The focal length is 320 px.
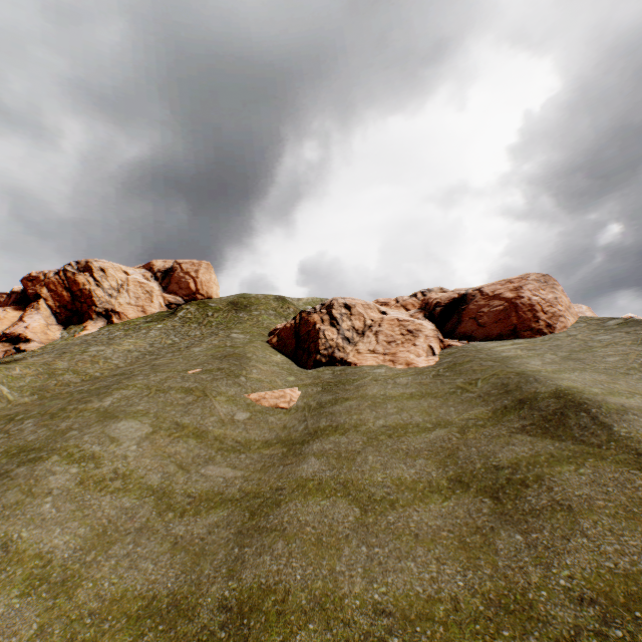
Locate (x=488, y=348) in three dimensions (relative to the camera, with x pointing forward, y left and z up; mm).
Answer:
(19609, -10203, -1685)

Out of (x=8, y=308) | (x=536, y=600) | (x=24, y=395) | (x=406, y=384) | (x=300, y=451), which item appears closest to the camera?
(x=536, y=600)

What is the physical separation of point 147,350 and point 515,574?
33.3m

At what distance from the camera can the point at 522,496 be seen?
22.9 feet

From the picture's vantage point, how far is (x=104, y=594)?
6910mm

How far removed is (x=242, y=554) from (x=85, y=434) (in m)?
9.68

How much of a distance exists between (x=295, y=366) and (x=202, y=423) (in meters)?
10.2

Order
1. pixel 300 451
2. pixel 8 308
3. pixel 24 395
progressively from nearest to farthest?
pixel 300 451 < pixel 24 395 < pixel 8 308

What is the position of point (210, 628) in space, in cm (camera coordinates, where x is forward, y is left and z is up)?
(580, 200, -555)

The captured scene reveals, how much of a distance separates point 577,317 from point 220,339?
99.9 feet

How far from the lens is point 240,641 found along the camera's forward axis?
5.43 metres

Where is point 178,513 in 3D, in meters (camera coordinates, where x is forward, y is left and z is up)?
(9.33, 4.15, -5.58)

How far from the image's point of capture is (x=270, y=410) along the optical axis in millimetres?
16203

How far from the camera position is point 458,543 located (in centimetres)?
644

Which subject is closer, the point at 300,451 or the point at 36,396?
the point at 300,451

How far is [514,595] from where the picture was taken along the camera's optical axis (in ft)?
16.9

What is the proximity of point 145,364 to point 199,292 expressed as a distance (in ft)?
96.0

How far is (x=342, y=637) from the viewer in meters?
5.17

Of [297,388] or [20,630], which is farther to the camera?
[297,388]

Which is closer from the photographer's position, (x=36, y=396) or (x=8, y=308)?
(x=36, y=396)

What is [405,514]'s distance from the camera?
751 cm

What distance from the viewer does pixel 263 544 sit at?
24.1ft

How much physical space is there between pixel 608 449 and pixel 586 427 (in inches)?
34.2
